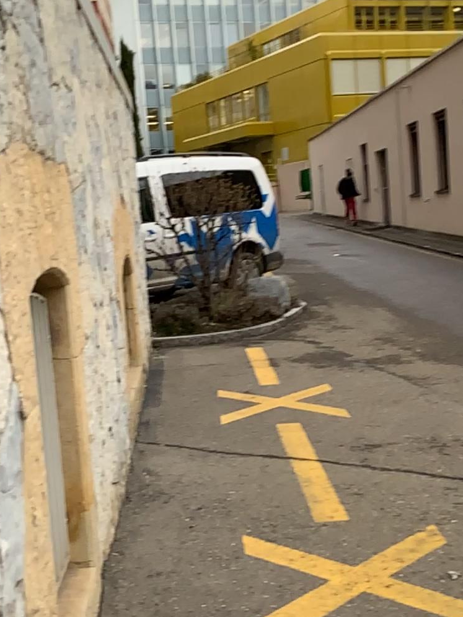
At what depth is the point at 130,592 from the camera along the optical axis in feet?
11.6

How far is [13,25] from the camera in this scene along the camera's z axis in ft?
8.54

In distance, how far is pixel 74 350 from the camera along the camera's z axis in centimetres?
327

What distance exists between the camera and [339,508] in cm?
434

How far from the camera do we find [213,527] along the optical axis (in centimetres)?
420
